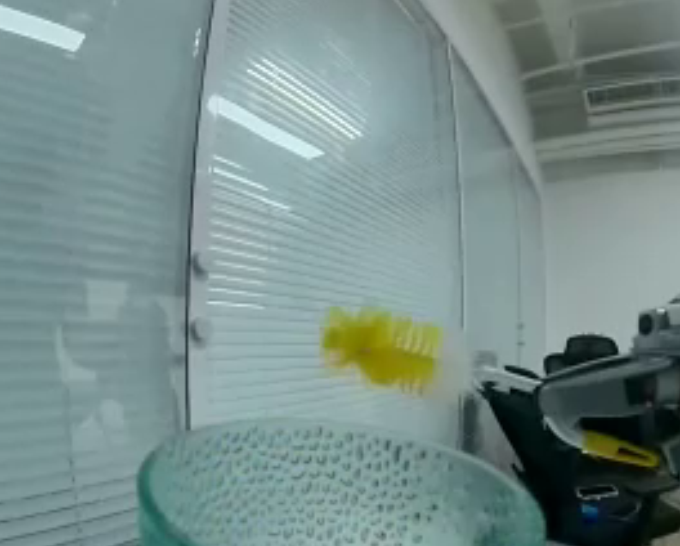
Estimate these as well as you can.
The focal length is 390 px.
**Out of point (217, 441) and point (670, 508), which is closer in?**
point (217, 441)

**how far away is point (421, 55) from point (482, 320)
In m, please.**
1.06 m

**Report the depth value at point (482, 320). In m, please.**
1.61 m

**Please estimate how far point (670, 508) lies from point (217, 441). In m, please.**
1.78 m

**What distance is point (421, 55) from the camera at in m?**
1.34 m

